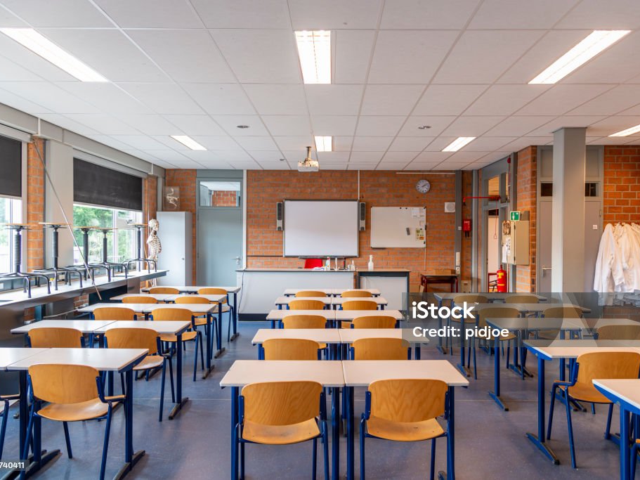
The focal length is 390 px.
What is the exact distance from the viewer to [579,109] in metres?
4.14

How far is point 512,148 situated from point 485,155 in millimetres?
569

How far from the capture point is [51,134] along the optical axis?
16.8ft

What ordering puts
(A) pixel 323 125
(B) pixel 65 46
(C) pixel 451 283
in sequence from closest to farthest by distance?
1. (B) pixel 65 46
2. (A) pixel 323 125
3. (C) pixel 451 283

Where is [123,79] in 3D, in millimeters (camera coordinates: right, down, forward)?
(-1758, -1434, 3555)

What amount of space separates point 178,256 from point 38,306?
3674mm

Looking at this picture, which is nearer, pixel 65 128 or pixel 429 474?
pixel 429 474

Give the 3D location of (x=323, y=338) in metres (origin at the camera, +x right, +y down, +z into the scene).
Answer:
(0.03, 0.77, 3.08)

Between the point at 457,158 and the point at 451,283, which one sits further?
the point at 451,283

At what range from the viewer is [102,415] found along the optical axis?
239 cm

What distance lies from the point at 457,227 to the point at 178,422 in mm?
6719

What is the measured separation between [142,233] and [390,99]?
18.9 feet

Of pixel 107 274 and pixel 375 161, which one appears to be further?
pixel 375 161

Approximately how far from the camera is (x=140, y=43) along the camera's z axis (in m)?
2.87

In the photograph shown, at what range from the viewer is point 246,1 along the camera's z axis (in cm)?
232

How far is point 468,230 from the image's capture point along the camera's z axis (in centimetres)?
811

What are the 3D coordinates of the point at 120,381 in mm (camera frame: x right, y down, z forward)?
(-2038, 1453, 4064)

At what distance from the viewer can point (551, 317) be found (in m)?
3.94

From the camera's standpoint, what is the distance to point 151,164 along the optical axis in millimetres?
7784

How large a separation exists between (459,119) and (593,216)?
306cm

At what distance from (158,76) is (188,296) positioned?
7.86ft

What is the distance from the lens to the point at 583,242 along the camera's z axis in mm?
4930

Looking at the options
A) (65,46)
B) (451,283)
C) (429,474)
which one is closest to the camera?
(429,474)
